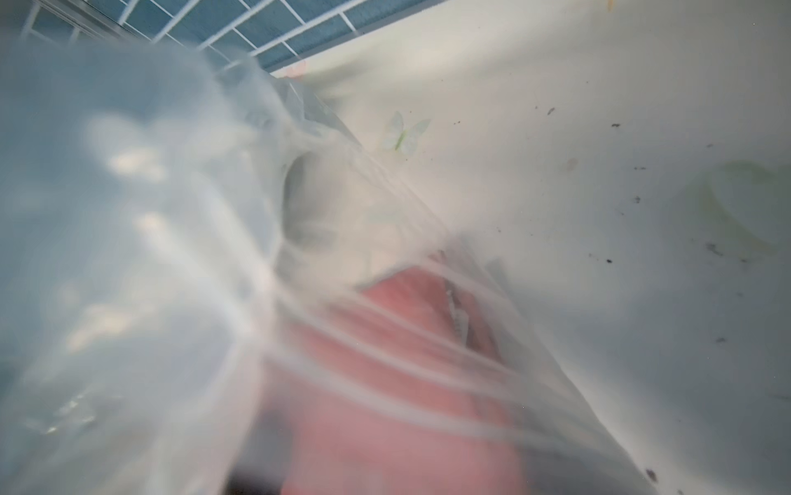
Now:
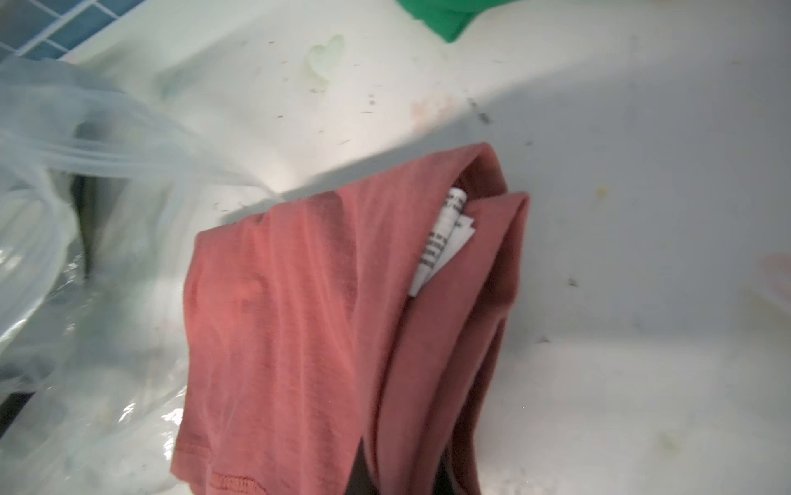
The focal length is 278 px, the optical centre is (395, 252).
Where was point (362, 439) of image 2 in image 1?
moved
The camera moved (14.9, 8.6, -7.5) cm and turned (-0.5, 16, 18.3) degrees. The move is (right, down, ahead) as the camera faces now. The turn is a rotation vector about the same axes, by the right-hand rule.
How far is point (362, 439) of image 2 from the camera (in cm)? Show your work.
In image 1: it moved, so can't triangulate
Depth ≈ 6.9 cm
